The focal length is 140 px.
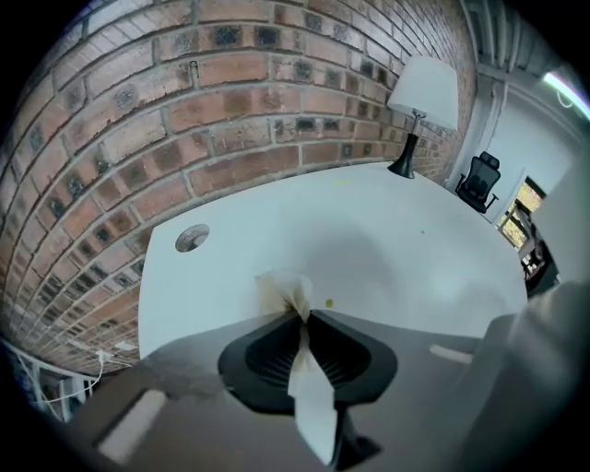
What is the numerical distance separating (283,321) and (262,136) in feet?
0.968

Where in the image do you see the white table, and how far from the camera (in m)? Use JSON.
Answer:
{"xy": [369, 241], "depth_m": 0.177}

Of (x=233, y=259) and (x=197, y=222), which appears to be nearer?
(x=233, y=259)

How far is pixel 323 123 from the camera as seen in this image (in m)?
0.260

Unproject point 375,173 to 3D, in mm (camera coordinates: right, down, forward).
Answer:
(220, -195, 351)

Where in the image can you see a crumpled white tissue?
(284,293)

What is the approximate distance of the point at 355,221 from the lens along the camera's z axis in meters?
0.203

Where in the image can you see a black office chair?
(478, 180)

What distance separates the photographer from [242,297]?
12.7cm

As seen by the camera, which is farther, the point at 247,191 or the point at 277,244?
the point at 247,191

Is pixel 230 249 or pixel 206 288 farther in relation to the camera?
pixel 230 249

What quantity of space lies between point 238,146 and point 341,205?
0.711 ft

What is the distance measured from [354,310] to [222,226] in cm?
20.6

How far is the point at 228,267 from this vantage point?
14.9 centimetres

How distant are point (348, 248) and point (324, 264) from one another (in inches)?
1.61

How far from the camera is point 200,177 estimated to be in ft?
0.696

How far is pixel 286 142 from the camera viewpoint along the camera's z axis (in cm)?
25.6

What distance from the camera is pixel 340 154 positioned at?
1.134 ft

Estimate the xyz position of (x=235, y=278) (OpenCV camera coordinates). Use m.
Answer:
(-0.069, 0.041, 0.140)

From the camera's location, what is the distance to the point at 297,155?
0.289 m

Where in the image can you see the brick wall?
[230,100]
